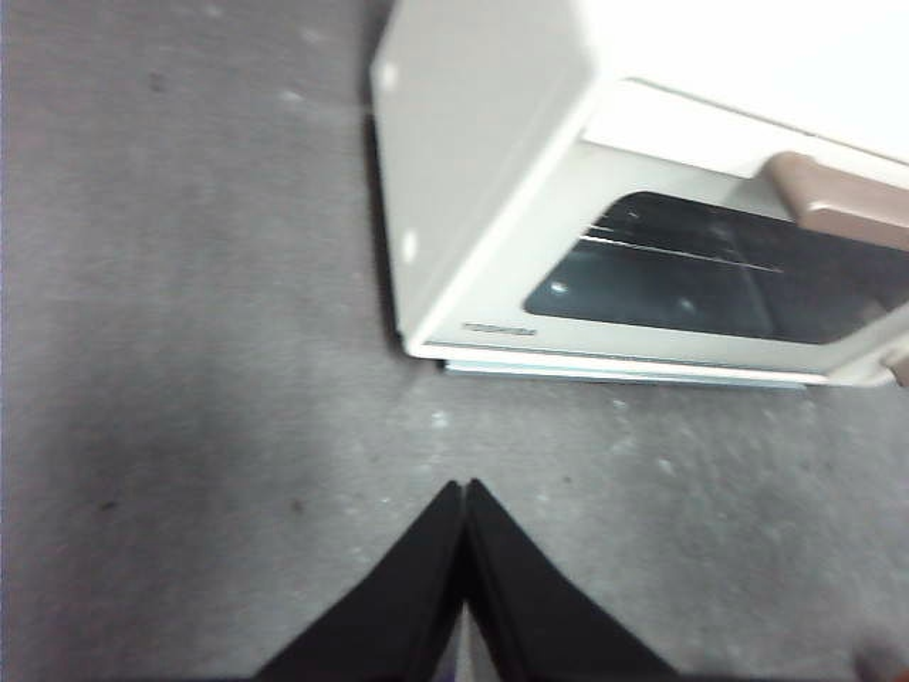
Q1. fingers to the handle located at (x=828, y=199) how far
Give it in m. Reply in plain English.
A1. Distance from the fingertips to the handle located at (x=828, y=199): 0.175 m.

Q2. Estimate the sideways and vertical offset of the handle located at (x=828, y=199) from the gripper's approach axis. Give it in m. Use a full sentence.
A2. Move the gripper 0.123 m right and 0.039 m up.

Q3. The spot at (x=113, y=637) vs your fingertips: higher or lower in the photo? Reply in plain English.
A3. In the photo, the spot at (x=113, y=637) appears lower than the fingertips.

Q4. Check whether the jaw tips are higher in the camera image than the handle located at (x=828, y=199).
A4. No.

